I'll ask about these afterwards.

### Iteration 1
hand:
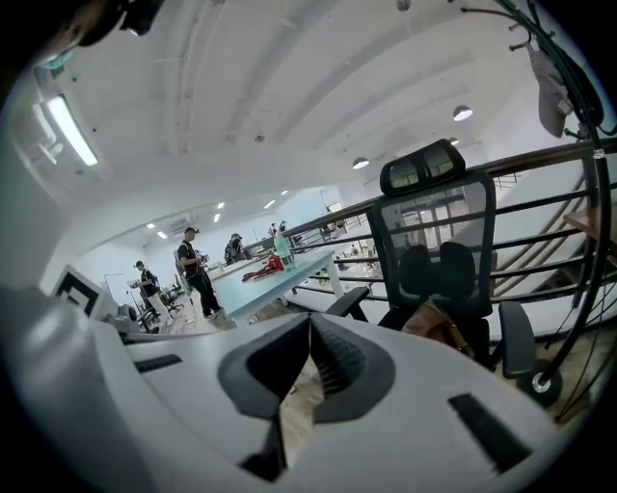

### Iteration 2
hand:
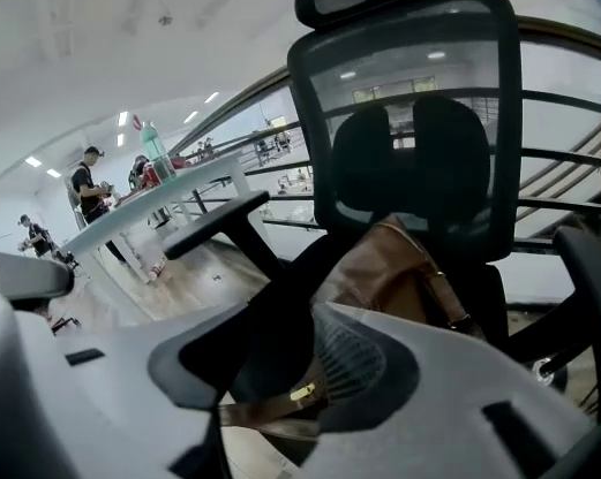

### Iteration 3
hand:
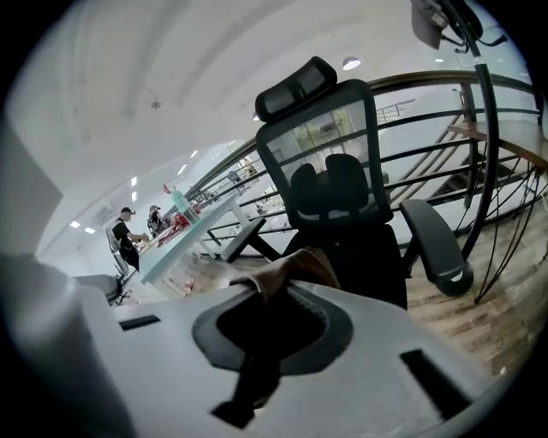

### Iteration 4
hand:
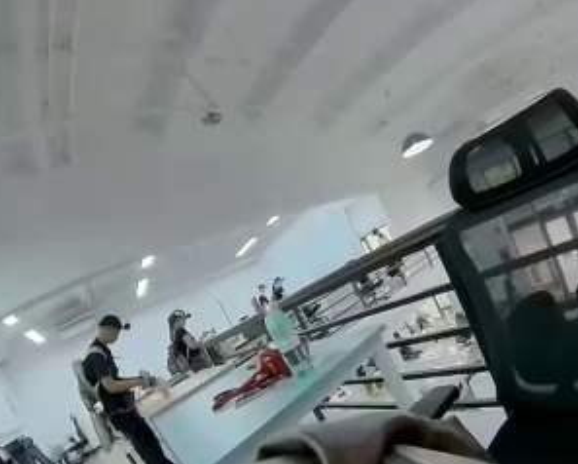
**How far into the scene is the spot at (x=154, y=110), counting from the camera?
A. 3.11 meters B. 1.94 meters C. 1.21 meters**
A

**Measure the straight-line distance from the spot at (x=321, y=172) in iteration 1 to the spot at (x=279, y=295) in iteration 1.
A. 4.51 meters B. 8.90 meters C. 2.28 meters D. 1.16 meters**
A

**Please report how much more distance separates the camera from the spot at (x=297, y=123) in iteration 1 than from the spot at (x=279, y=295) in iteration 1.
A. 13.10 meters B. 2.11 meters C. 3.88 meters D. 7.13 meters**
B

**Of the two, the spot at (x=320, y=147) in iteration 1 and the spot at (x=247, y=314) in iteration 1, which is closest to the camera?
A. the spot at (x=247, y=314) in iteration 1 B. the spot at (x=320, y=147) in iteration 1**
A

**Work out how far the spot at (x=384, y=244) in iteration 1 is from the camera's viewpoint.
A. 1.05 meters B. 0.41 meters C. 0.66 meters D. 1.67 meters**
C

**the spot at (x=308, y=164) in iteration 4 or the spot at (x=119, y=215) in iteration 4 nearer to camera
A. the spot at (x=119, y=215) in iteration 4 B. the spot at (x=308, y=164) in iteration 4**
A

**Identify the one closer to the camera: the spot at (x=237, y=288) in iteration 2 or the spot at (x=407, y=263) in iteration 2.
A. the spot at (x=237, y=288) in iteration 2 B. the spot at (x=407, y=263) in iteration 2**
B

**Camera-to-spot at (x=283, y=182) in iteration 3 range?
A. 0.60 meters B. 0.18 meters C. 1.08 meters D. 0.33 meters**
A

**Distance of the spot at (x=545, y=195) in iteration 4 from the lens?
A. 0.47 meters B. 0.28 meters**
A

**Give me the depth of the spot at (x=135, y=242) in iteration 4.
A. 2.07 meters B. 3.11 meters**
B

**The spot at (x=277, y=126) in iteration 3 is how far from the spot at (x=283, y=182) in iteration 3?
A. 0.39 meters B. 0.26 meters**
B

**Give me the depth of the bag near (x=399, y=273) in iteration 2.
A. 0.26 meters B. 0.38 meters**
A

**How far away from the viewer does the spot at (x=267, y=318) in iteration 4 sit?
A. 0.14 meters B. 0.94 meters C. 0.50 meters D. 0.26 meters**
B

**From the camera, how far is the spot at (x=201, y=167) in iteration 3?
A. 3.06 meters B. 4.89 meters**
B

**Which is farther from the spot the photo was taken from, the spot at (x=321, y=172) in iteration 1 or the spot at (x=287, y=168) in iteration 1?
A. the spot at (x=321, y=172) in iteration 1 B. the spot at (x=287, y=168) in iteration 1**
A

